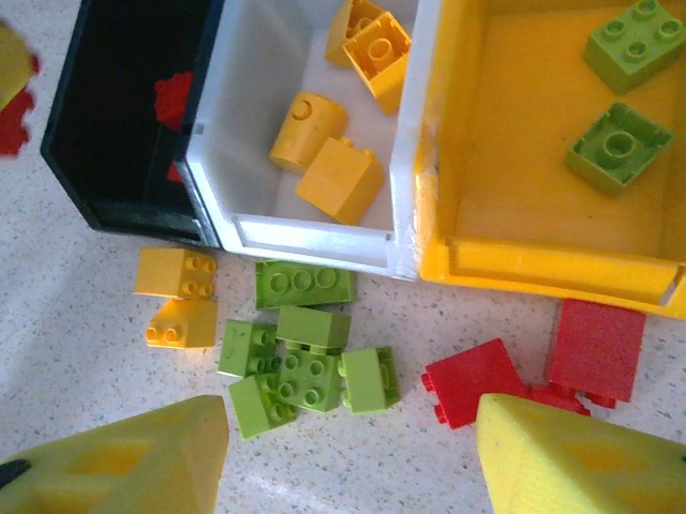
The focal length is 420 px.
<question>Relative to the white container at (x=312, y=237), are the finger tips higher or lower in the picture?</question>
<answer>Lower</answer>
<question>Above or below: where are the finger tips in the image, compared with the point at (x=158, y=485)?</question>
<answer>Above</answer>
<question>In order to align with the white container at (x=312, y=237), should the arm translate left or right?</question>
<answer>Left</answer>
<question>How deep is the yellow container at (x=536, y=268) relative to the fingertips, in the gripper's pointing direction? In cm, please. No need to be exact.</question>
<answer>10 centimeters</answer>
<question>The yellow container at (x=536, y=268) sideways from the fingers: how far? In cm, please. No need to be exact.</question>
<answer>8 centimeters to the right</answer>
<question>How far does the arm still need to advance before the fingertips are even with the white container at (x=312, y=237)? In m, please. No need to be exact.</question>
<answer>0.14 meters</answer>
